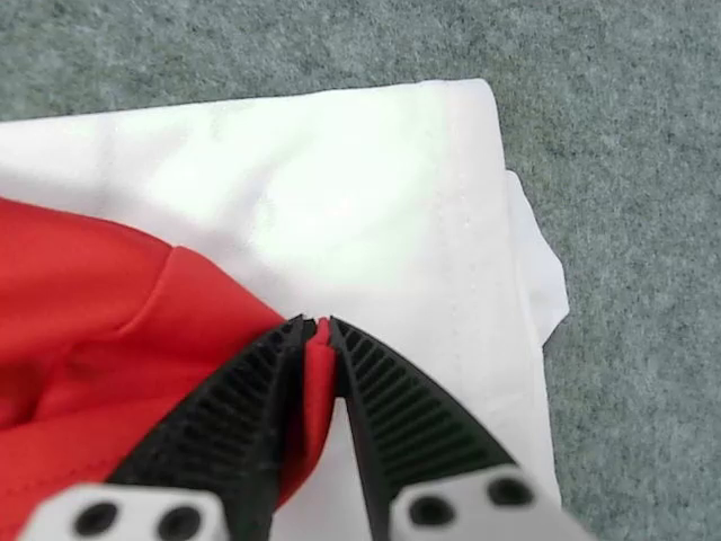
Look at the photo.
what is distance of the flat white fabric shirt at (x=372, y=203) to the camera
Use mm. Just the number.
152
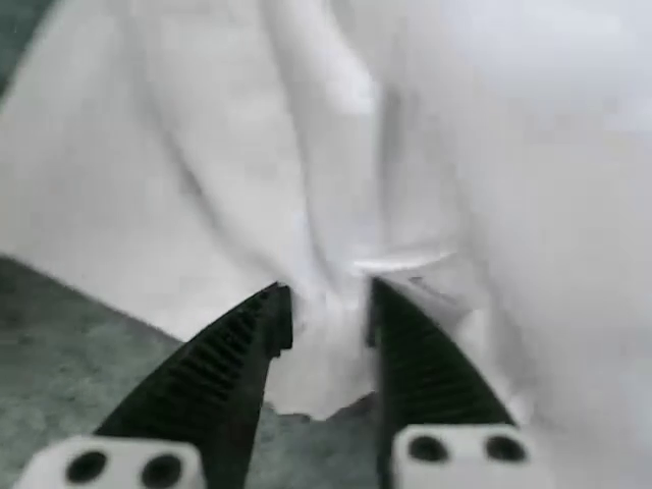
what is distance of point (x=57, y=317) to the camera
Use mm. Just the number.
128
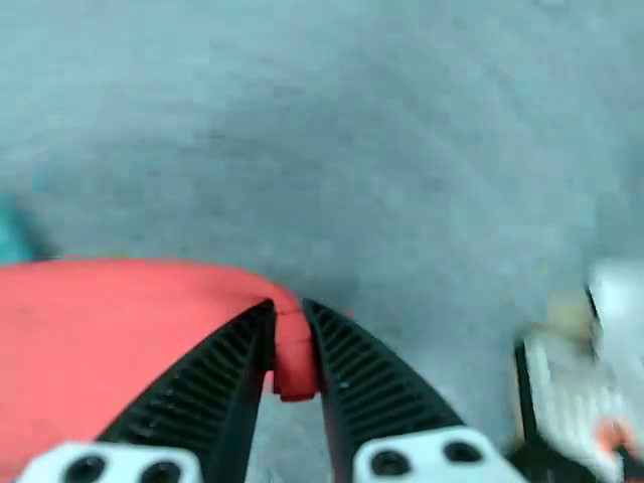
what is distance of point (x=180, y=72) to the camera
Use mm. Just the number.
283
